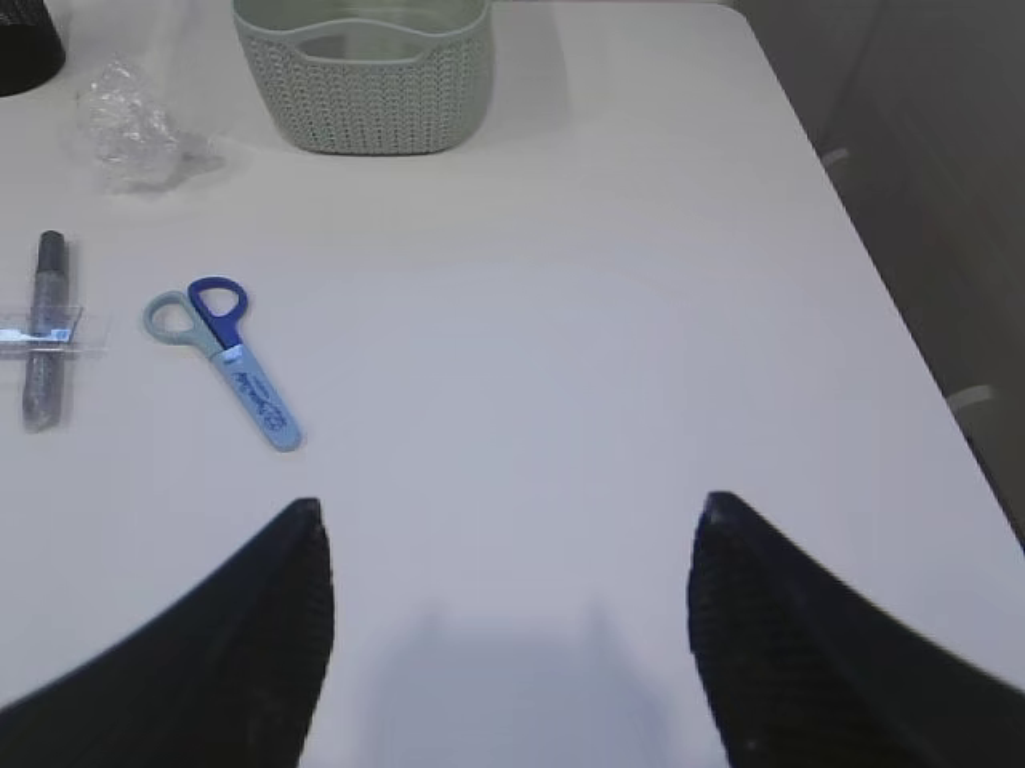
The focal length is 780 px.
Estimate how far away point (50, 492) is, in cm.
36.3
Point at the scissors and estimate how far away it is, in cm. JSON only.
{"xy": [212, 335], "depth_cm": 41.4}
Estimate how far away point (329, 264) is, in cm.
45.8
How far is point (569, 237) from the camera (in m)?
0.482
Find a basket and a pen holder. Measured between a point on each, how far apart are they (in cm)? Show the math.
Basket: at (386, 76), depth ≈ 45.9 cm
Pen holder: at (29, 40), depth ≈ 52.6 cm
Gap in the image plane ≈ 25.3 cm
Depth gap = 52.6 − 45.9 = 6.7 cm
Straight-line distance = √(gap in the image plane² + depth gap²) = √(25.3² + 6.7²) = 26.2 cm
